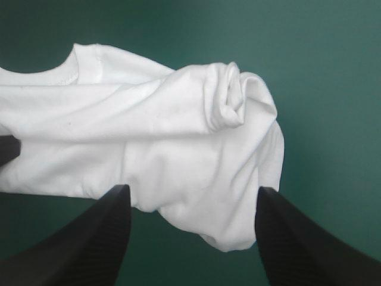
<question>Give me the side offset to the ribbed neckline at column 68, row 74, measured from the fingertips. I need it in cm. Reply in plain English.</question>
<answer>For the fingers to line up with the ribbed neckline at column 68, row 74, the hand should shift 12.2 centimeters to the left.</answer>
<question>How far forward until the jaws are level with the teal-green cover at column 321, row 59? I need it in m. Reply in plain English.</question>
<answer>For the fingertips to be even with the teal-green cover at column 321, row 59, the arm must advance 0.136 meters.</answer>
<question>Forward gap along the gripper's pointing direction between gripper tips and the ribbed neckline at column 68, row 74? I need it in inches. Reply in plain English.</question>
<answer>In the pointing direction, the distance still to close between the jaws and the ribbed neckline at column 68, row 74 is 7.5 inches.</answer>
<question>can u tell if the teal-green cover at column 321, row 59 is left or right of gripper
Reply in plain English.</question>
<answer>In the photo, the teal-green cover at column 321, row 59 is found to the right of the gripper.</answer>
